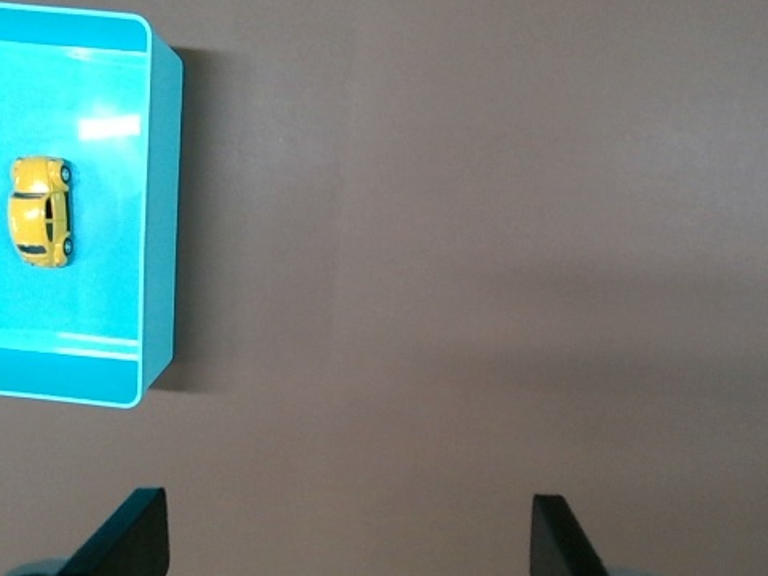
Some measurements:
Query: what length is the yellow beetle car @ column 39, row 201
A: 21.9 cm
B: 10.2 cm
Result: B
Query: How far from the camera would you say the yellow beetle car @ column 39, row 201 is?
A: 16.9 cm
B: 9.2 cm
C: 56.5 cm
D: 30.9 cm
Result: C
